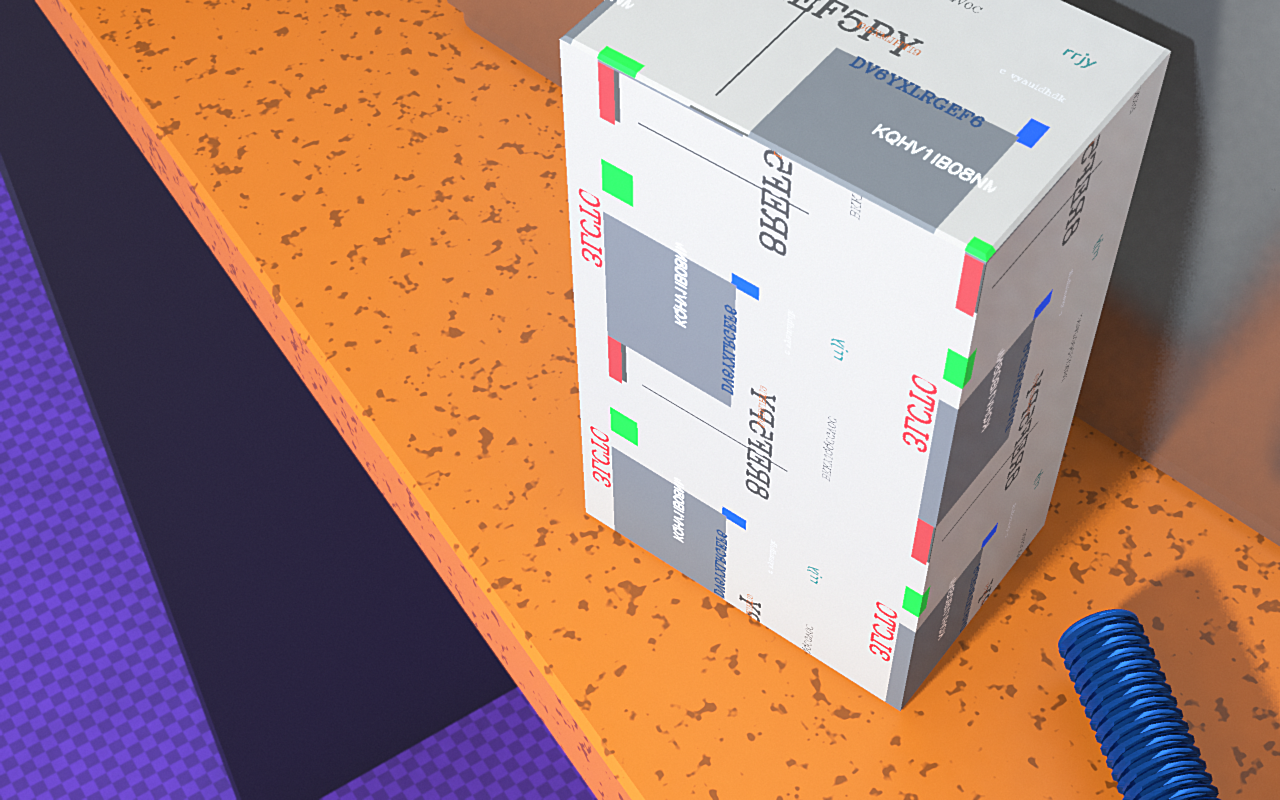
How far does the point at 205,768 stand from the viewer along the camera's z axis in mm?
1403

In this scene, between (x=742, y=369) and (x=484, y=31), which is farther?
(x=484, y=31)

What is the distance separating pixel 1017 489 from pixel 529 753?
1.00 metres

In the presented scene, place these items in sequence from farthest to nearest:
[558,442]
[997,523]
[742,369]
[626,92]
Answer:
[558,442] → [997,523] → [742,369] → [626,92]

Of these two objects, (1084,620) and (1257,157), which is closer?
(1257,157)

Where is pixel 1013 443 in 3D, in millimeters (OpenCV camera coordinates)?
(79, 9, 419)

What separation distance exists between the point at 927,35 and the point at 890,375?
0.06 m

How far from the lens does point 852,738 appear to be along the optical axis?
45.6 centimetres

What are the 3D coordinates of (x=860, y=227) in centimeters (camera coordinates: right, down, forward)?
(3.9, -3.1, 35.1)

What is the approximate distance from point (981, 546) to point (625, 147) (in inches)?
5.09

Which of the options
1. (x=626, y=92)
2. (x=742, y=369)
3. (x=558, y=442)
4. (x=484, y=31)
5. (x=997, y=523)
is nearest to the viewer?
(x=626, y=92)

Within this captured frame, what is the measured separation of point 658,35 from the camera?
370 millimetres

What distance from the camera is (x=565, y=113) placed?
386 millimetres

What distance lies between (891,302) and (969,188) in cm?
2.7

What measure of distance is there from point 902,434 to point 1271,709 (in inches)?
5.39

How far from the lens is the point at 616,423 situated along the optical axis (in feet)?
1.49

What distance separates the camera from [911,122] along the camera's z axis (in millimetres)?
356

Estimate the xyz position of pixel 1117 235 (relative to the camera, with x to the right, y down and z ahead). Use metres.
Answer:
(0.097, -0.033, 0.404)

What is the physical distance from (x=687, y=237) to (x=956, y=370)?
0.200ft

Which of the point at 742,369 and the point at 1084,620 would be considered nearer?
the point at 742,369

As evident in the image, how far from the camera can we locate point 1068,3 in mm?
393

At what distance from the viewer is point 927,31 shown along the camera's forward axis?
0.37 metres

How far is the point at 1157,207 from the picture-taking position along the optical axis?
1.379 ft
